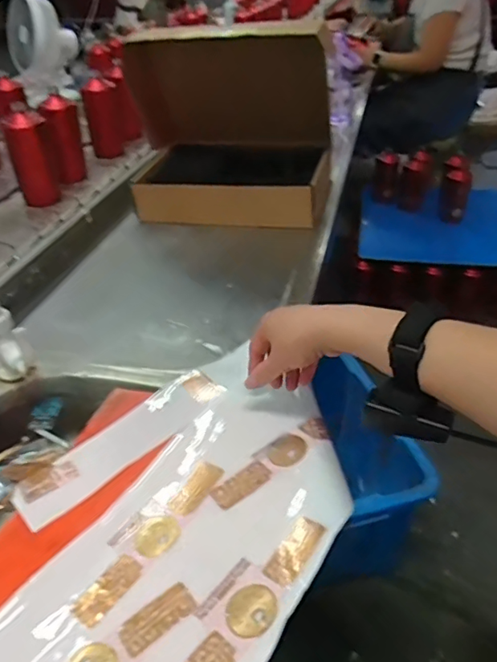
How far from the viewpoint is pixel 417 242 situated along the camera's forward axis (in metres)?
1.785

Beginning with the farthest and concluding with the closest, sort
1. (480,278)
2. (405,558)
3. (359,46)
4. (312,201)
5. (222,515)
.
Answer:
(359,46)
(480,278)
(405,558)
(312,201)
(222,515)

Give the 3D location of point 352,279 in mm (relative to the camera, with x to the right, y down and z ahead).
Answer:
(333, -164, 1693)

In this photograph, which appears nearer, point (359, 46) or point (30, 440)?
point (30, 440)

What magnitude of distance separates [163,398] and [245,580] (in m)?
0.241

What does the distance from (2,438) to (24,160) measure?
0.625 m

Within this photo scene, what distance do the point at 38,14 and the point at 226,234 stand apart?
49.51 inches

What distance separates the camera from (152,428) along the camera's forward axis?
579mm

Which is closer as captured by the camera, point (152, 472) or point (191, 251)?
point (152, 472)

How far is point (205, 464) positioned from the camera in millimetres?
522

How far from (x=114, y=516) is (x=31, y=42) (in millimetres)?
1798

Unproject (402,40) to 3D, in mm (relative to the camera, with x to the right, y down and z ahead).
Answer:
(594, -1120, 2044)

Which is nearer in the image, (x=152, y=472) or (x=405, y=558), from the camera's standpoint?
(x=152, y=472)

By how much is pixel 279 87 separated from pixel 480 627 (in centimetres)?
110.0

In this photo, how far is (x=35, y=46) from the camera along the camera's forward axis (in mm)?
1732

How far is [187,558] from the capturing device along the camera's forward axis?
44.4 centimetres

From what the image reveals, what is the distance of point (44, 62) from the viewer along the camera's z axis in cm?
186.5

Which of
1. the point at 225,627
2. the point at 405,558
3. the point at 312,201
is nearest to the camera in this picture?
the point at 225,627

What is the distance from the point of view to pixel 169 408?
59.5cm

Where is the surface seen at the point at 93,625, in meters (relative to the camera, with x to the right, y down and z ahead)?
(-0.120, 0.229, 0.407)

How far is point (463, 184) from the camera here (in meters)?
1.746

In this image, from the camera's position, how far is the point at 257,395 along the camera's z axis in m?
0.589

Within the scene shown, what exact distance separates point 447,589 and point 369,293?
86.8cm
